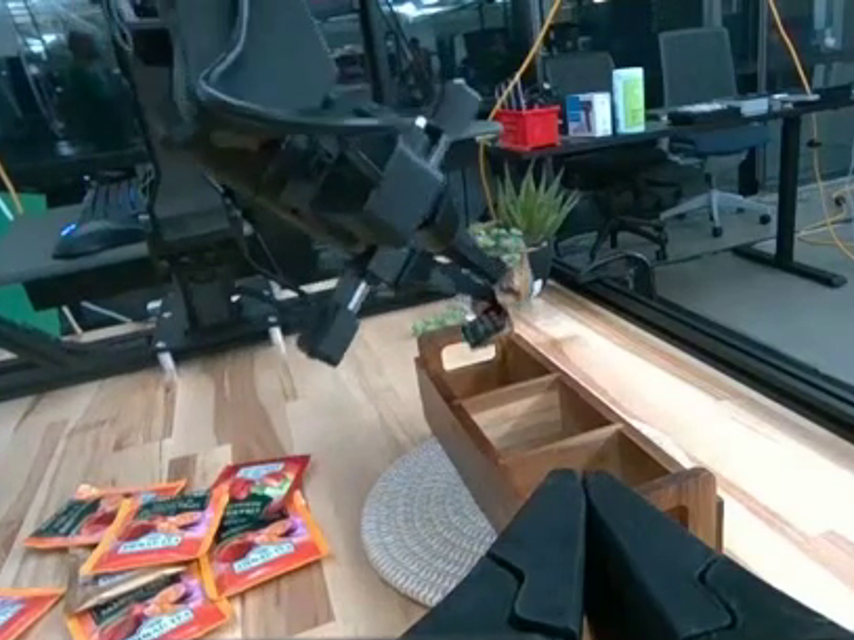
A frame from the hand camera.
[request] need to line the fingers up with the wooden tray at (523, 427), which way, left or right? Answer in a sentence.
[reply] To reach the wooden tray at (523, 427), the hand has to go left.
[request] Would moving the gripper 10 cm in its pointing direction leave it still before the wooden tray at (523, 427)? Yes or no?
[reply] yes
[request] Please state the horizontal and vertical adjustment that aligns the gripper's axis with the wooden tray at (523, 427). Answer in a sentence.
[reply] Aligning the claw with the wooden tray at (523, 427) in the gripper frame takes 1.3 cm left and 11.8 cm down.
